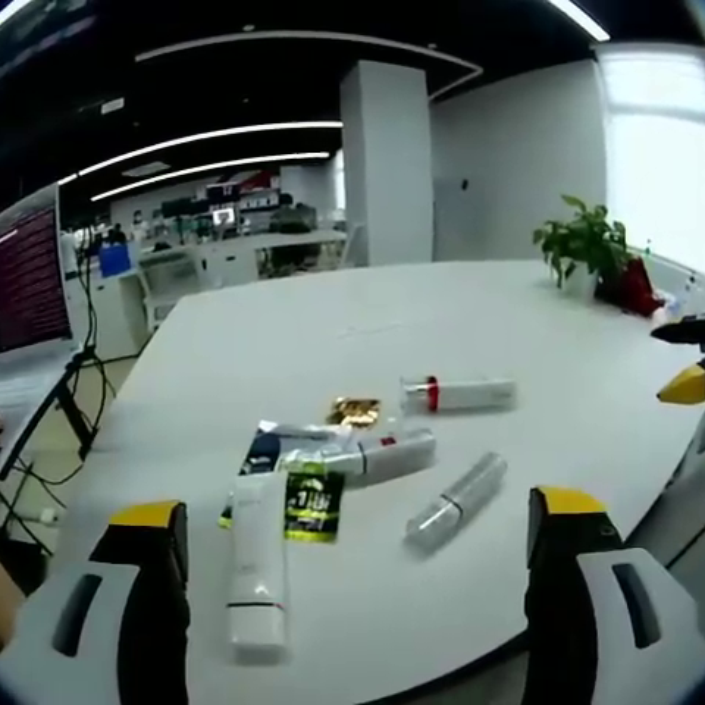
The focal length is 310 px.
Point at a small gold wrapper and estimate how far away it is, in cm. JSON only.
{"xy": [348, 411], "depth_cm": 41.1}
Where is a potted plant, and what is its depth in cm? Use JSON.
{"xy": [589, 241], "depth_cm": 73.2}
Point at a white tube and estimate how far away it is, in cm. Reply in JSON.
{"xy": [257, 605], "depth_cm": 16.1}
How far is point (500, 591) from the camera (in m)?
0.177
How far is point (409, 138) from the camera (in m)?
2.482
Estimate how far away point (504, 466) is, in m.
0.274
